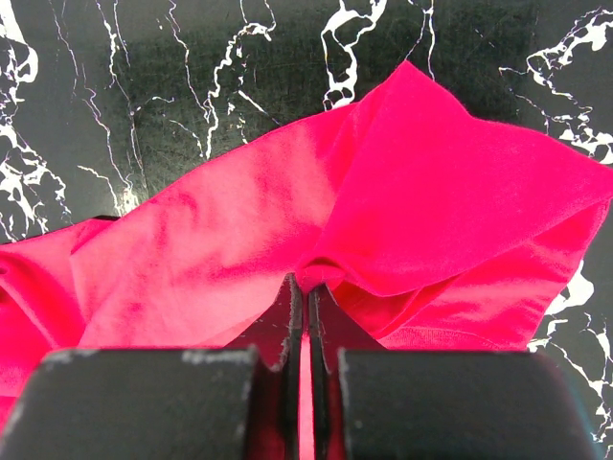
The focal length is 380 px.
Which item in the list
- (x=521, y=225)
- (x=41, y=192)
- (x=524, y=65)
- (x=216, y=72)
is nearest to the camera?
(x=521, y=225)

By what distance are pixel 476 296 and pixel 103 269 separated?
0.227m

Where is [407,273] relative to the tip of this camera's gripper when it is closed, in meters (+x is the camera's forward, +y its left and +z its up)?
(0.003, -0.041, 0.003)

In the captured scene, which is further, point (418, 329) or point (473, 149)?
point (418, 329)

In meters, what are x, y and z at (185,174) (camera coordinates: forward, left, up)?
(0.226, 0.076, 0.036)

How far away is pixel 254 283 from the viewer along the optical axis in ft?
0.713

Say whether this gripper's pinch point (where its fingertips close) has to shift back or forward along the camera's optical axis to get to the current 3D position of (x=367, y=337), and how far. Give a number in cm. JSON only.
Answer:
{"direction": "back", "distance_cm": 6.5}

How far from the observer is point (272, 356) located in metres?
0.072

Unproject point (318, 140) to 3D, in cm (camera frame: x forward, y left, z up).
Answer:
(20.3, -0.4, 5.1)

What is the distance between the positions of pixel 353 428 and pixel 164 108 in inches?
8.84

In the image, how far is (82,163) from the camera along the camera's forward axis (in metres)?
0.235

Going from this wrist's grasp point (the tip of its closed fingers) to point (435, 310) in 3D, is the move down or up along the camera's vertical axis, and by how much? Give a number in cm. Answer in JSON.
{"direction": "down", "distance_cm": 2.4}

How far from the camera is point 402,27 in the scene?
0.614 ft

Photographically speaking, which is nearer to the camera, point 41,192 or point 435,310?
point 435,310

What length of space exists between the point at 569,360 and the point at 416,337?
102 mm

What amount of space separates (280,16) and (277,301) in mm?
155

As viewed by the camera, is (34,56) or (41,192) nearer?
(34,56)

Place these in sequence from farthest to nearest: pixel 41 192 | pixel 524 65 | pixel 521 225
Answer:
pixel 41 192
pixel 524 65
pixel 521 225

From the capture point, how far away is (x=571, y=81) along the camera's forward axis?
185mm

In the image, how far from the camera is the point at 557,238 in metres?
0.189

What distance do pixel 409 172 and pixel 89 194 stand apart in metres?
0.202

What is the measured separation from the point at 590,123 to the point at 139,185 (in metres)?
0.256

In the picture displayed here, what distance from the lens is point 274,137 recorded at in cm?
20.9

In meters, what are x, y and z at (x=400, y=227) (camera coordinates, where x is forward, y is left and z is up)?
(0.156, -0.038, 0.003)

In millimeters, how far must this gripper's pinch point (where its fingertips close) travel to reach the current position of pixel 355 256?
23

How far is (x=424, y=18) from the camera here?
0.185 meters

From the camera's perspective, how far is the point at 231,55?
203 millimetres
